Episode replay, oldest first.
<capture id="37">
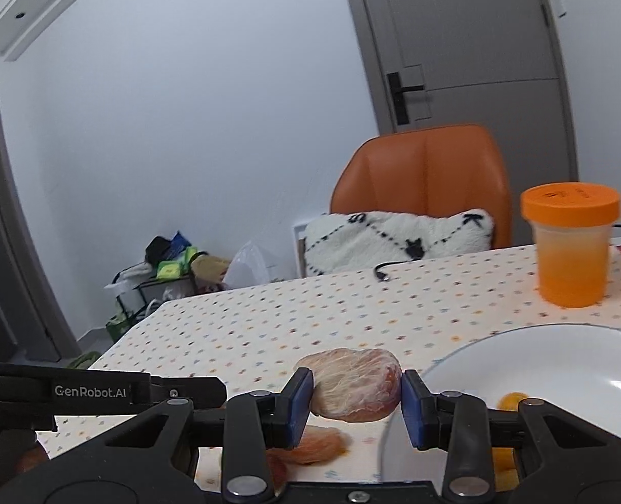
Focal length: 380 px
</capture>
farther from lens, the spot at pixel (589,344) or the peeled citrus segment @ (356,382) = spot at pixel (589,344)
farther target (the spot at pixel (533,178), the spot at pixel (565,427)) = spot at pixel (533,178)
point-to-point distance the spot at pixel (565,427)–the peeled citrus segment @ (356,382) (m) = 0.071
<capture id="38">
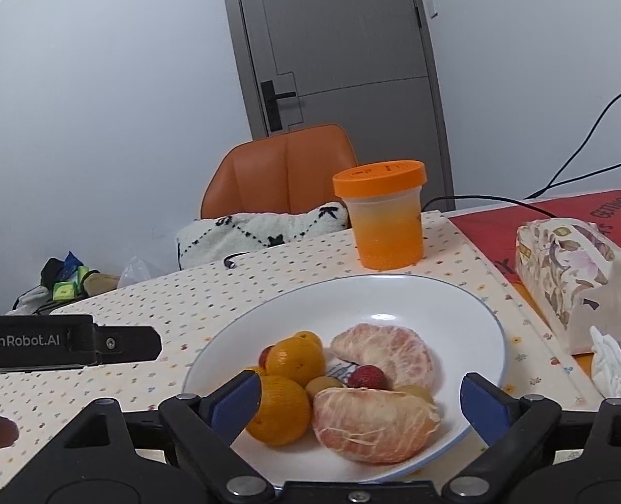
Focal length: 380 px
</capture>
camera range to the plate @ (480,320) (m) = 0.224
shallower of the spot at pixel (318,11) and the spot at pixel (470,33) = spot at pixel (470,33)
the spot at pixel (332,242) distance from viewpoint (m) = 0.543
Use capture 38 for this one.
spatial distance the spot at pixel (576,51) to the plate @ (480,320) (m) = 0.856
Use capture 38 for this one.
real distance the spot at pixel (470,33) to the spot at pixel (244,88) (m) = 0.988
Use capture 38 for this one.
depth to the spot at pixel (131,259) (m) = 1.853
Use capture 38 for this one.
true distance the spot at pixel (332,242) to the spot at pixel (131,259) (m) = 1.637
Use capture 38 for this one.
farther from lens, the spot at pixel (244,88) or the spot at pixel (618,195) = spot at pixel (244,88)
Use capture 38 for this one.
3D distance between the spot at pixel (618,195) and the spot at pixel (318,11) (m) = 1.512
